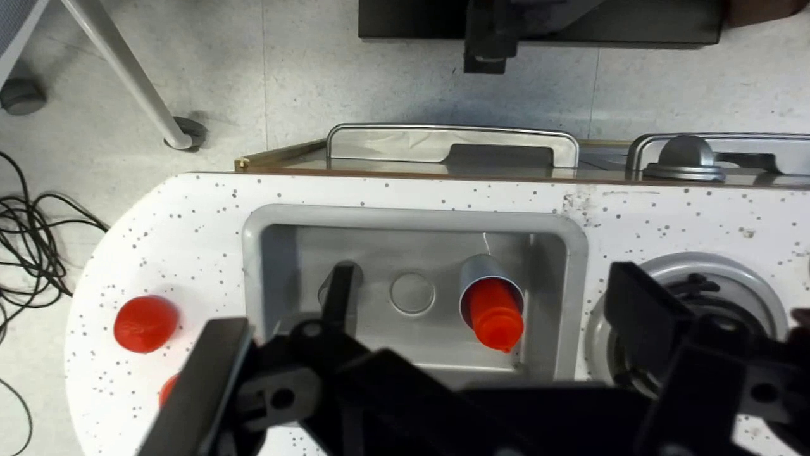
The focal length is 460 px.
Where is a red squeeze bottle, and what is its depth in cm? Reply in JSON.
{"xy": [496, 317], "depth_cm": 32.2}
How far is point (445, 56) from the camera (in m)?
0.853
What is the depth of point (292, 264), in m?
0.412
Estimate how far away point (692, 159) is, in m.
0.338
